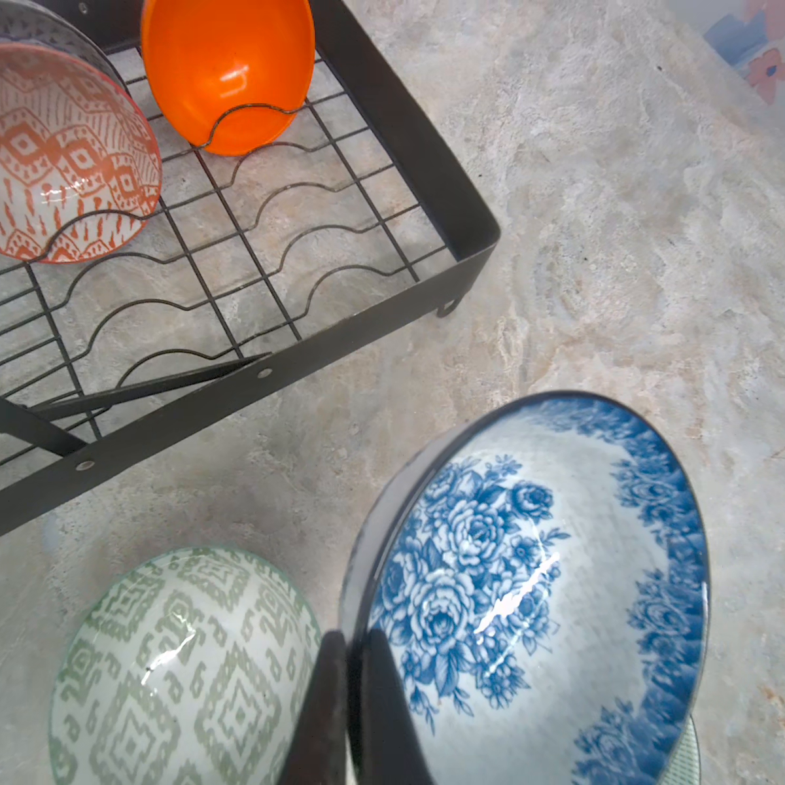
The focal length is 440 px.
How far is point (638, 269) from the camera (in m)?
0.333
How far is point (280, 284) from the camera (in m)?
0.301
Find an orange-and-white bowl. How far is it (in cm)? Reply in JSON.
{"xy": [32, 151], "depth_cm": 26.6}
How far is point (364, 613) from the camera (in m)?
0.090
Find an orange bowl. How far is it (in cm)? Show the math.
Location: (228, 53)
Endpoints: (148, 77), (311, 77)
Apparent size = 311 - 148 = 163 px
Physical size ≈ 10.8 cm
Distance from the camera = focal length × physical size / apparent size = 440 × 10.8 / 163 = 29.2 cm
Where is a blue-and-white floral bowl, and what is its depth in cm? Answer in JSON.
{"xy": [529, 579], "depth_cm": 14.7}
